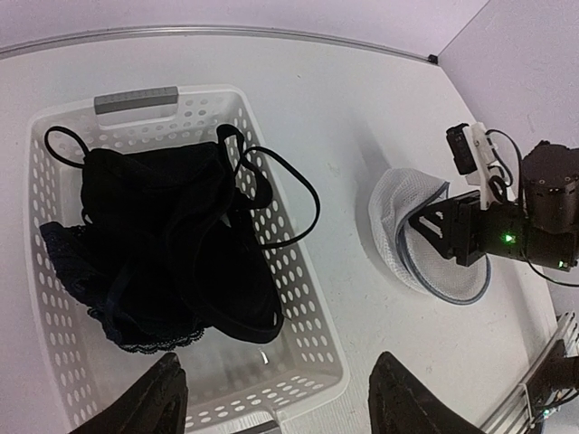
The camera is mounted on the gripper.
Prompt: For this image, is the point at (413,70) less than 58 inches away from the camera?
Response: yes

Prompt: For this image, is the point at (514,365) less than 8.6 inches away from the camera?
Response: no

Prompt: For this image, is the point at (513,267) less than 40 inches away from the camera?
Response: yes

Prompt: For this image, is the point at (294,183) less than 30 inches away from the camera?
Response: yes

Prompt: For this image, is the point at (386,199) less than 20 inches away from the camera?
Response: yes

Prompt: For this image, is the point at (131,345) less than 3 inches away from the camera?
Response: no

